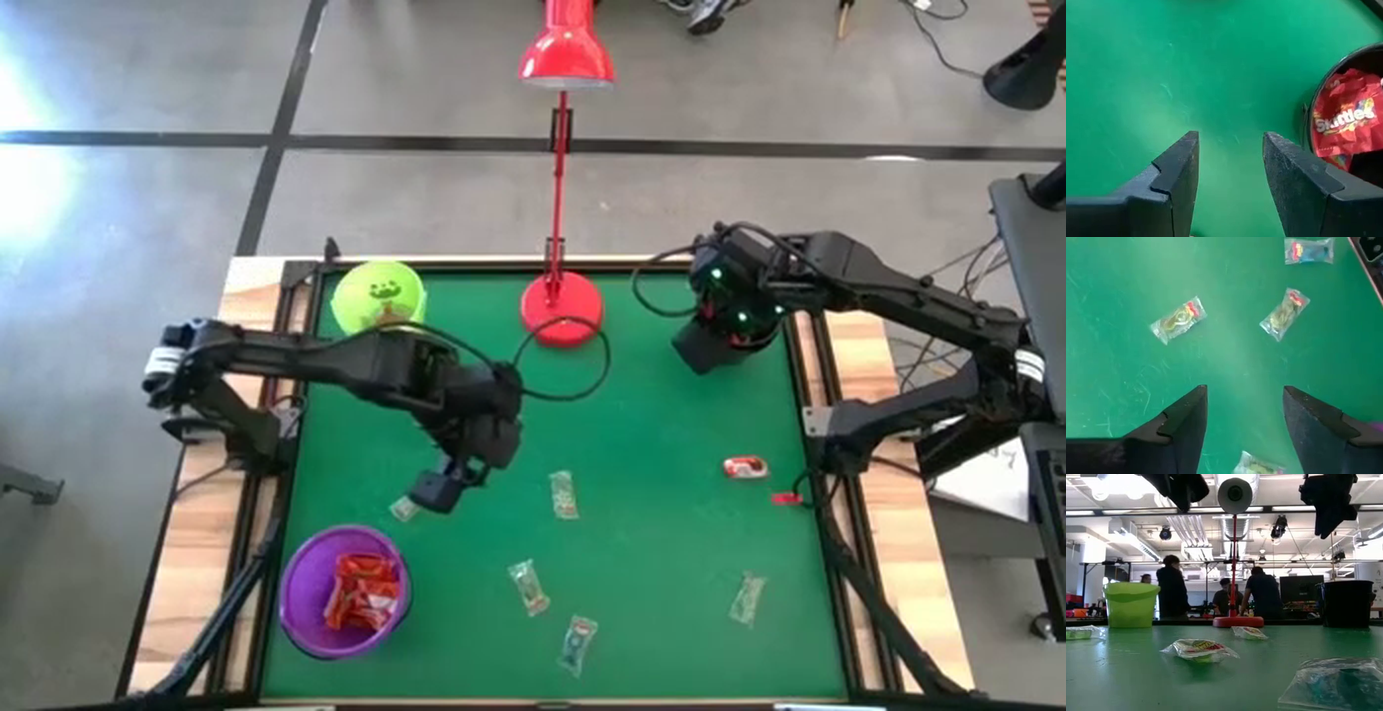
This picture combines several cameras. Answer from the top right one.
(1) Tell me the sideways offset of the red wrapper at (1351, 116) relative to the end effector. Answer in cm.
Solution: right by 12.7
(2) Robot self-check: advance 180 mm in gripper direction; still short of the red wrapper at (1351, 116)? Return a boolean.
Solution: false
